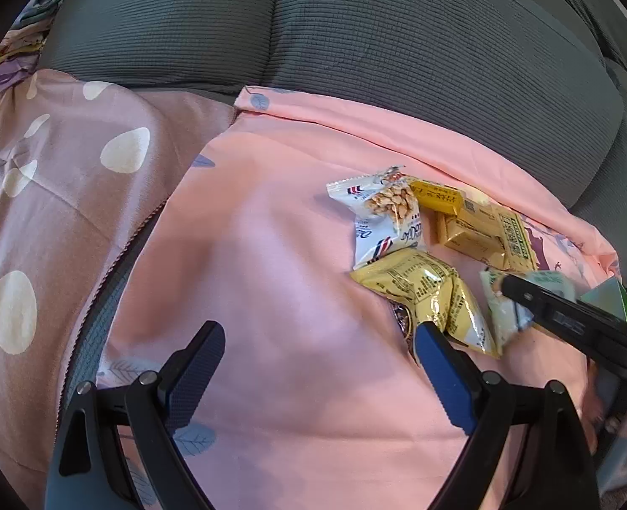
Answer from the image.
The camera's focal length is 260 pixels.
> From this vantage point, how far off is the yellow packet located at (428,298) (mm)? Not visible? Then just say n/a.
145 mm
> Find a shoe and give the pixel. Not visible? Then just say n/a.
n/a
